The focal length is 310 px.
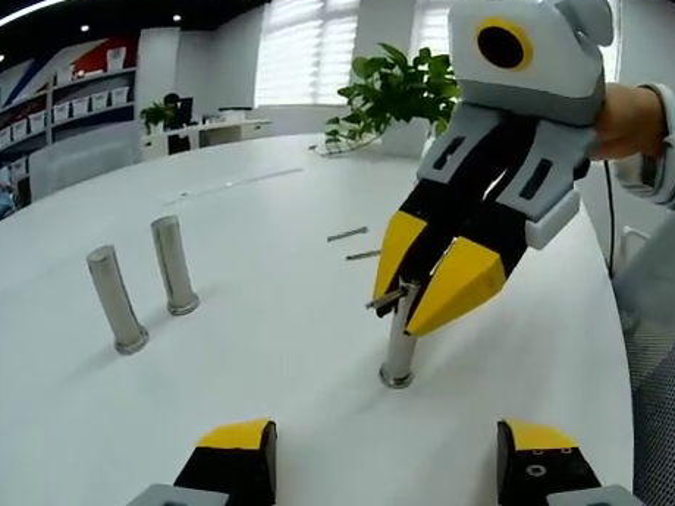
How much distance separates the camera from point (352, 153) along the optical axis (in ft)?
2.883

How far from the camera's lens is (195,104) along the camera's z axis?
4.634 m

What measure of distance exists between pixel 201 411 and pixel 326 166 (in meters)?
0.603

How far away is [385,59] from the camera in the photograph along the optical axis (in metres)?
0.792

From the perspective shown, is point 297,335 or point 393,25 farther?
point 393,25

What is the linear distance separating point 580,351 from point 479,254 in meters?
0.151

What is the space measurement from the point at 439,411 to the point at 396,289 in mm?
68

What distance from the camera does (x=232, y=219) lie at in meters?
0.361

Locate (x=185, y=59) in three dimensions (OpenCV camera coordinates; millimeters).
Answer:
(-2717, -3378, 4144)

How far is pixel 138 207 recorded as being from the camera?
417 millimetres

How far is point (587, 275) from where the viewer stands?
287 millimetres

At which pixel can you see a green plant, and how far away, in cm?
(398, 85), 78.8 cm

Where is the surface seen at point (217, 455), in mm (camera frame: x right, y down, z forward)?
(-38, 58, 73)

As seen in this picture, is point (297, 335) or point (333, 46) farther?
point (333, 46)

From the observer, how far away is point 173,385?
143mm

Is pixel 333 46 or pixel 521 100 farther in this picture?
pixel 333 46

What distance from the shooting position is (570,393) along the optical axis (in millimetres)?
137

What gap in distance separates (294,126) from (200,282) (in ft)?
12.148
